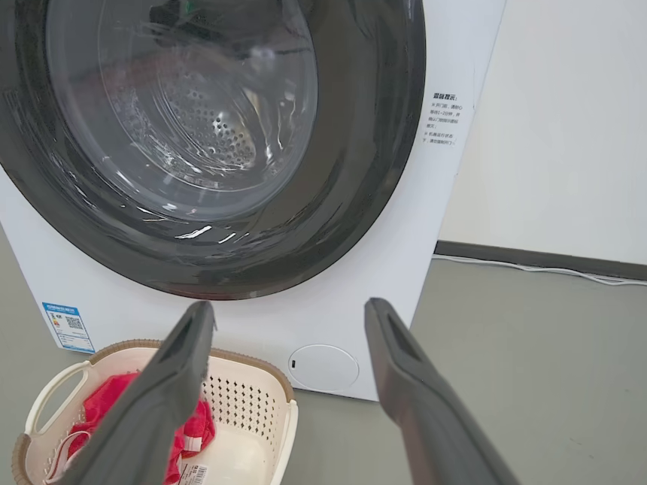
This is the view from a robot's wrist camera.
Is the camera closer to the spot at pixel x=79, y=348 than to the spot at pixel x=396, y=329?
No
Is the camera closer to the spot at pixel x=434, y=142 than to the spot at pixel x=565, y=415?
Yes
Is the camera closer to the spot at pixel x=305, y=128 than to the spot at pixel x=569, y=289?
Yes
